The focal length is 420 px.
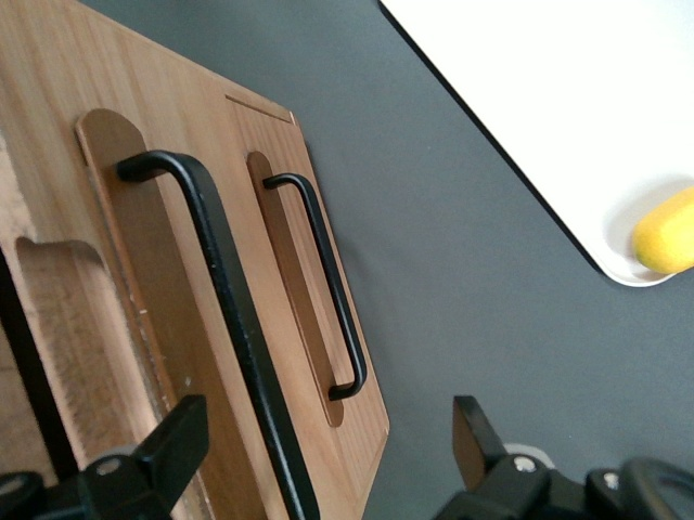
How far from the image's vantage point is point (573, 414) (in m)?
0.39

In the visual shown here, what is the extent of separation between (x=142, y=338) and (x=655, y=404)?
428 mm

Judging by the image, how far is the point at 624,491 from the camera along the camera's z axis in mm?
85

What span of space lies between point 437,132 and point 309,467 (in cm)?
29.8

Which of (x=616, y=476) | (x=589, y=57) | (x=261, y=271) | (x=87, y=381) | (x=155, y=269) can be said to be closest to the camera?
(x=616, y=476)

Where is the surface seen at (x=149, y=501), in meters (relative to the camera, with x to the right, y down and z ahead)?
(-0.040, 0.047, 0.080)

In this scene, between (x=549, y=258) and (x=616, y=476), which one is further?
(x=549, y=258)

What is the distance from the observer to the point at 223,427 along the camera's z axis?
16.9 cm

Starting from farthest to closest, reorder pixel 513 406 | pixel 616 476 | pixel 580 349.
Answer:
1. pixel 513 406
2. pixel 580 349
3. pixel 616 476

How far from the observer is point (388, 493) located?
461 millimetres

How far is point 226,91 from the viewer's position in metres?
0.28

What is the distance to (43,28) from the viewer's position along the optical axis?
144 mm

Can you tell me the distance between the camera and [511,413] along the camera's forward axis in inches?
16.15

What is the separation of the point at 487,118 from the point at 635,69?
11.8cm

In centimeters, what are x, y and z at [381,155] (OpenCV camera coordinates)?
(2.8, -10.1, 40.3)

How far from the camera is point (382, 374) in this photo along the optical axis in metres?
0.44

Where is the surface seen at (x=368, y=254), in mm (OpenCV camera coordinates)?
(16, -6, 423)

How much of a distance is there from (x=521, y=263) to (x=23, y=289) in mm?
364

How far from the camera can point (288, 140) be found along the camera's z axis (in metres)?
0.37

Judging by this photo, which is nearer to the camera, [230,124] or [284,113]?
[230,124]

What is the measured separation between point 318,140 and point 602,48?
0.842 feet

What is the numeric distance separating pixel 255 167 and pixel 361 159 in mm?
147

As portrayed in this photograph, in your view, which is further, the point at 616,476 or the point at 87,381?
the point at 87,381
